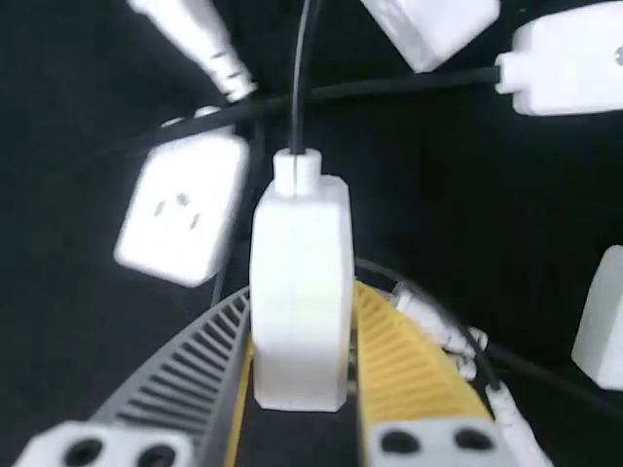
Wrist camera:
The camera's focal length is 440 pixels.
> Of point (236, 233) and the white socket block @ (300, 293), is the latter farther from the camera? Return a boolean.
false
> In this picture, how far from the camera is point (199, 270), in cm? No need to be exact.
14
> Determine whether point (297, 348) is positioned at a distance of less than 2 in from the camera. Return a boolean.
false
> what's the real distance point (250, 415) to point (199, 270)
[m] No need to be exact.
0.08
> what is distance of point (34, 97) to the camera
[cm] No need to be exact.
15
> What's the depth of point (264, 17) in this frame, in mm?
141
